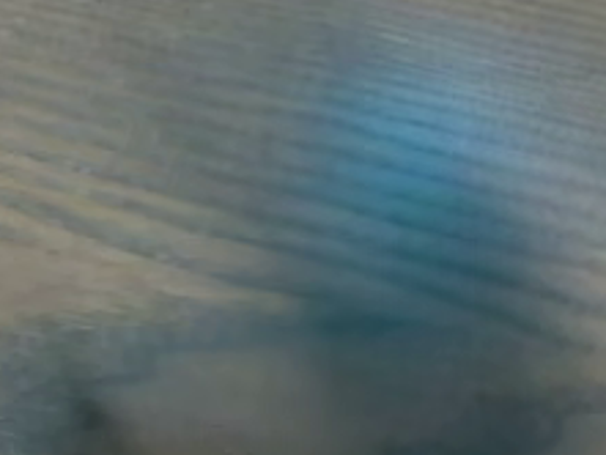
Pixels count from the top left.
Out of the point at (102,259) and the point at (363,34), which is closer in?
the point at (102,259)
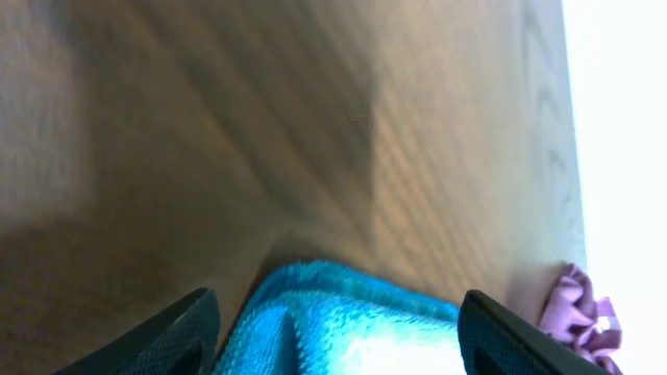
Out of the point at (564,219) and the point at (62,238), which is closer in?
the point at (62,238)
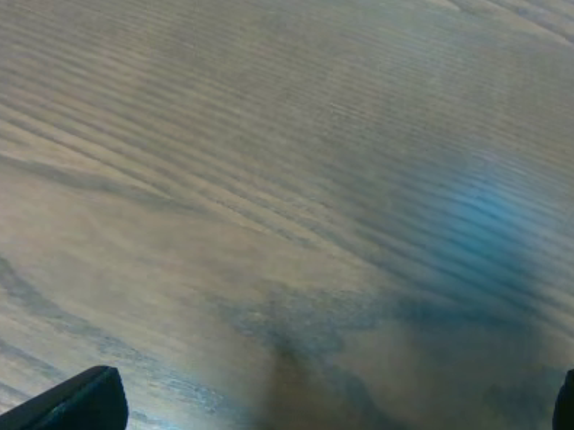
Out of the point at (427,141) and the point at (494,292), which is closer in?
the point at (494,292)
